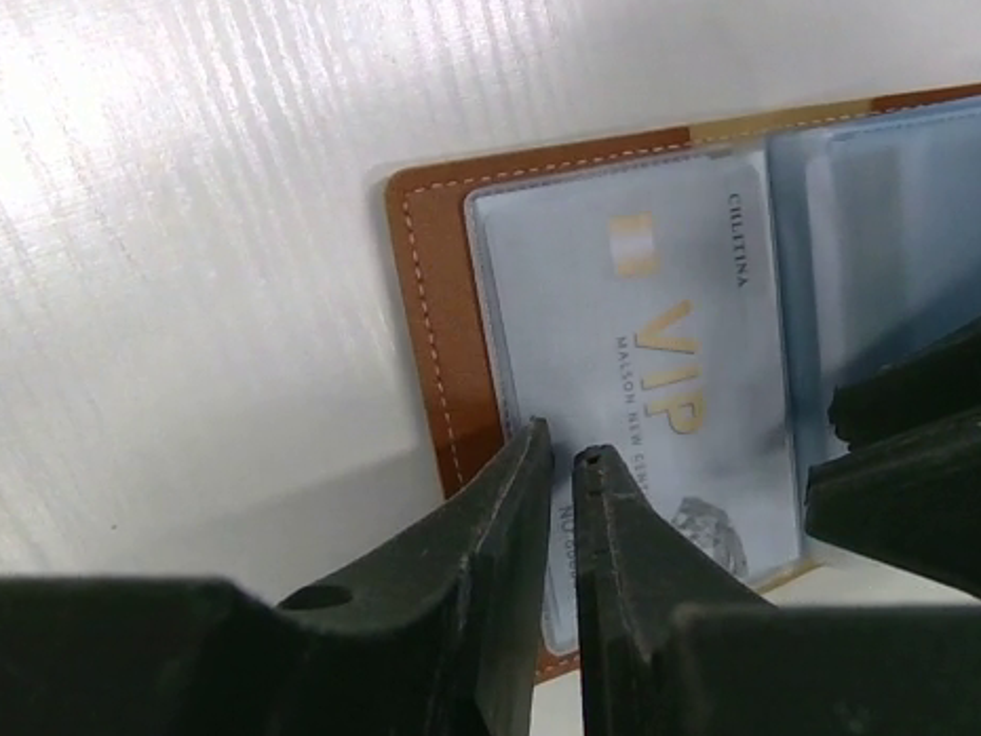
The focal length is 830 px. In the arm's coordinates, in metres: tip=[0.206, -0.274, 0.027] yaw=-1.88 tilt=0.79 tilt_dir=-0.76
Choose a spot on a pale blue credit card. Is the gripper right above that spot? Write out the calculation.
Pale blue credit card: pixel (669, 372)
Going straight down, the gripper lands at: (546, 457)
Error right in the picture ≈ 0.025 m
Error up in the picture ≈ 0.013 m
Picture right, in the arm's axes = (cos(yaw), sin(yaw)) = (cos(-1.88), sin(-1.88)) = (-0.304, -0.953)
Picture up, in the arm's axes = (-sin(yaw), cos(yaw)) = (0.953, -0.304)
Move = error right × picture right + error up × picture up = 0.025 × (-0.304, -0.953) + 0.013 × (0.953, -0.304) = (0.005, -0.028) m
New position = tip + move = (0.206, -0.274) + (0.005, -0.028) = (0.211, -0.302) m
Distance to move = √(0.005² + (-0.028)²) = 0.028 m
Lined up (within 0.02 m)? 0.028 ≥ 0.02, so no
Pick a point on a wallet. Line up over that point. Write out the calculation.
Wallet: pixel (433, 298)
Going straight down, the gripper lands at: (546, 457)
Error right in the picture ≈ -0.019 m
Error up in the picture ≈ 0.030 m
Picture right, in the arm's axes = (cos(yaw), sin(yaw)) = (cos(-1.88), sin(-1.88)) = (-0.304, -0.953)
Picture up, in the arm's axes = (-sin(yaw), cos(yaw)) = (0.953, -0.304)
Move = error right × picture right + error up × picture up = -0.019 × (-0.304, -0.953) + 0.030 × (0.953, -0.304) = (0.034, 0.009) m
New position = tip + move = (0.206, -0.274) + (0.034, 0.009) = (0.240, -0.265) m
Distance to move = √(0.034² + 0.009²) = 0.035 m
Lined up to begin with (within 0.02 m)? 0.035 ≥ 0.02, so no
